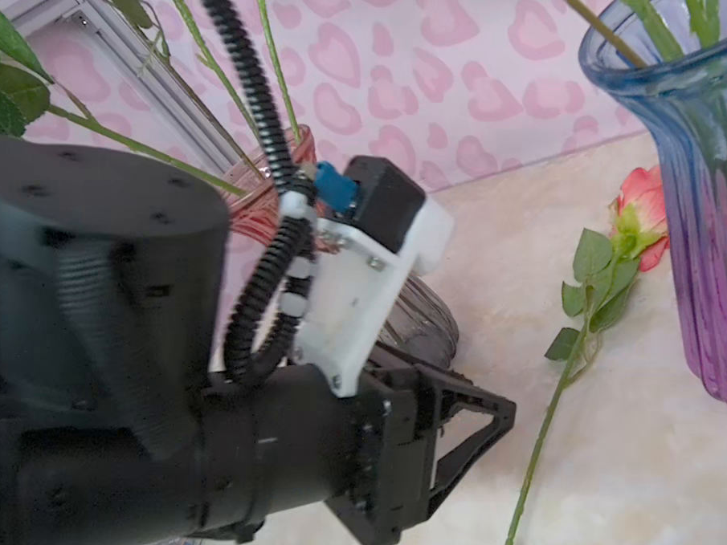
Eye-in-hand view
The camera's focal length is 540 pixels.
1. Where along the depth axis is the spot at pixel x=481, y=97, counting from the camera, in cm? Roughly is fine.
67
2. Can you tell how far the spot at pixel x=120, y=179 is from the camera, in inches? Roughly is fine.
7
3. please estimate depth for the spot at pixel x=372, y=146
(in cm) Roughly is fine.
82
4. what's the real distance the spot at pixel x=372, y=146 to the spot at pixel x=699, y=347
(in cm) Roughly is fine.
60
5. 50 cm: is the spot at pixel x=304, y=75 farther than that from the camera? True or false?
True
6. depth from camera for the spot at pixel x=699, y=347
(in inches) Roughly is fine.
11
